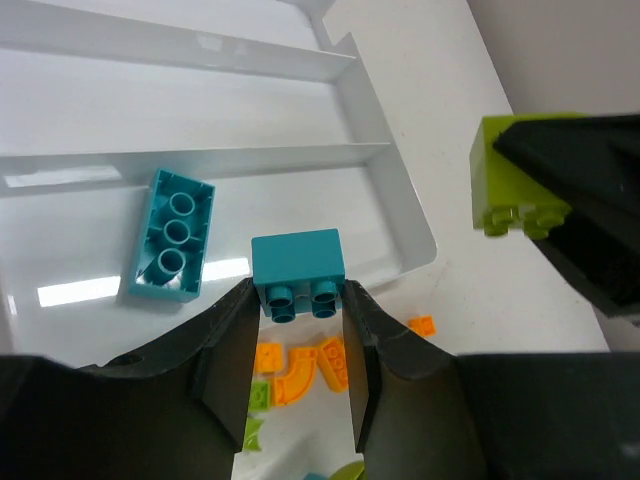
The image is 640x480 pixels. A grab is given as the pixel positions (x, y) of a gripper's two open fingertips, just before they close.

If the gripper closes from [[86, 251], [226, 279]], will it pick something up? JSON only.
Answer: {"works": true}

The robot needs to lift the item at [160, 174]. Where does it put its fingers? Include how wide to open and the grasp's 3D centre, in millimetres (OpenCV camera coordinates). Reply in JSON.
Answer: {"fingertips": [[111, 229], [215, 253]], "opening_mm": 55, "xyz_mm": [-83, -2, 210]}

